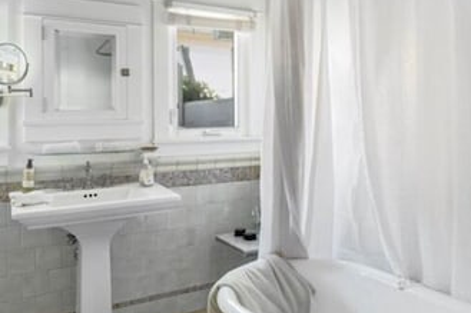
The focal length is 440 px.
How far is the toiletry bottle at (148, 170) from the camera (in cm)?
280.6
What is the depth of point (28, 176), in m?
2.48
